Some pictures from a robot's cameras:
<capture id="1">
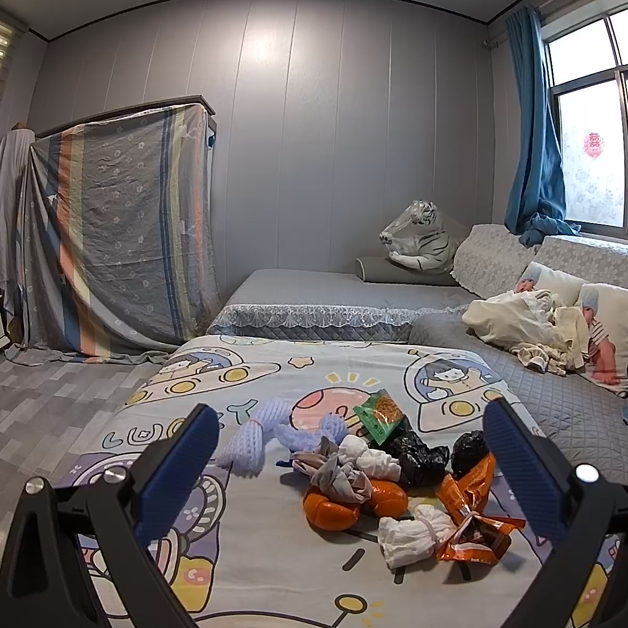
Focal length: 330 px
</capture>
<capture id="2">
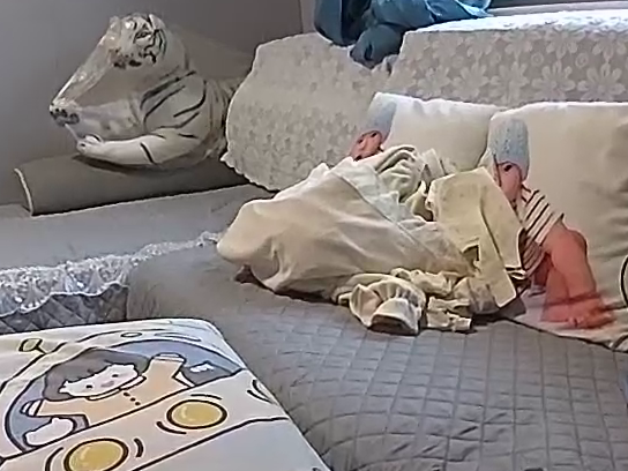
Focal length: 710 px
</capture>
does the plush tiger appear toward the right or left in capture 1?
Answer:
right
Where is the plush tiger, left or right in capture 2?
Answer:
left
